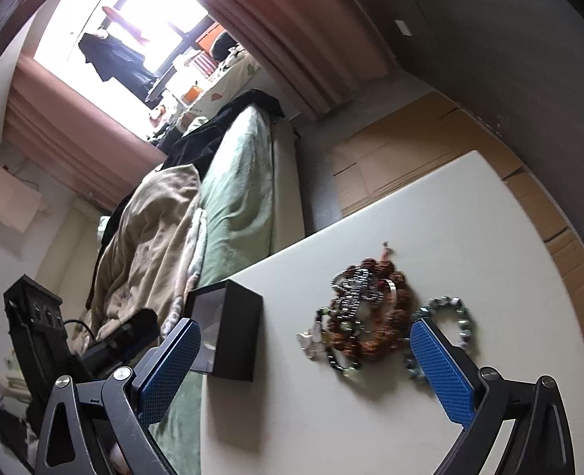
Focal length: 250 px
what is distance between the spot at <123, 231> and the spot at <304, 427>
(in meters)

0.75 m

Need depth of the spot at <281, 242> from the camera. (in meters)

0.70 m

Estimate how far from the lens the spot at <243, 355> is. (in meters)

0.26 m

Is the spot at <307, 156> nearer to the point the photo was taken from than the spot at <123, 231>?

no

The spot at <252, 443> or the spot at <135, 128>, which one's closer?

the spot at <252, 443>

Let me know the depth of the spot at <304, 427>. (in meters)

0.19 m

